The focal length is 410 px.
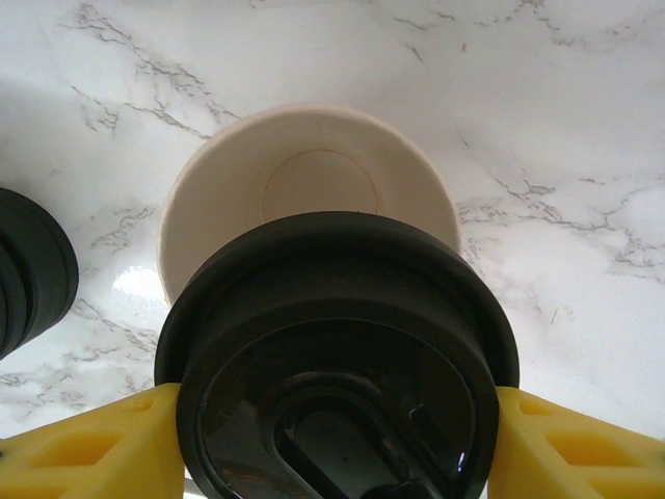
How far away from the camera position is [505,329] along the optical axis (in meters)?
0.092

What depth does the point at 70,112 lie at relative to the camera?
0.210 meters

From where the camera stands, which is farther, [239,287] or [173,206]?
[173,206]

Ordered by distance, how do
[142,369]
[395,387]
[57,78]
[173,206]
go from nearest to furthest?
1. [395,387]
2. [173,206]
3. [57,78]
4. [142,369]

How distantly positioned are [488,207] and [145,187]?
0.187m

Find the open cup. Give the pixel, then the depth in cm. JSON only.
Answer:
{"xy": [312, 177], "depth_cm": 21.8}

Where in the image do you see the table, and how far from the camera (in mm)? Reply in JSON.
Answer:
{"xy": [583, 125], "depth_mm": 212}

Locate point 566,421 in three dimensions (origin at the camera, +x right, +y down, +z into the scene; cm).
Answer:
(4.2, 3.1, 7.3)

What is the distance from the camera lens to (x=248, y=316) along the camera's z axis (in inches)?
2.98

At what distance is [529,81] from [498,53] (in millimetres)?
22

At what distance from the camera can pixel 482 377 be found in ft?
0.264

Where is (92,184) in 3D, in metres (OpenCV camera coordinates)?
(-0.130, -0.037, 0.220)

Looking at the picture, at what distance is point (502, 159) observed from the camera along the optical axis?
21.6cm

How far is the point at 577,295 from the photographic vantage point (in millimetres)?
237

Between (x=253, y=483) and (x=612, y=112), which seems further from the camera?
(x=612, y=112)

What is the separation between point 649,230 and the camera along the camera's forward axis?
0.742 ft

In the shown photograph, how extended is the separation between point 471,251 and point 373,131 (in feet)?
0.463

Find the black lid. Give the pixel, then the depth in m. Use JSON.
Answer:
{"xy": [333, 343], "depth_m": 0.080}

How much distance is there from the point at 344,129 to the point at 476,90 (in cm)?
12.9

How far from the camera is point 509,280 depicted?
0.234 meters
